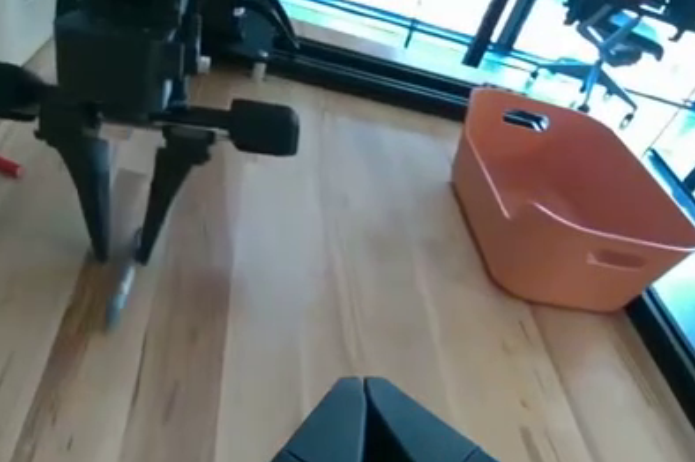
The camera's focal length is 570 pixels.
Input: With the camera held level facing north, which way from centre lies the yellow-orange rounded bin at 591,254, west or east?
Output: East.
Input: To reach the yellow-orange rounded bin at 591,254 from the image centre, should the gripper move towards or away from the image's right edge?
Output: Towards.
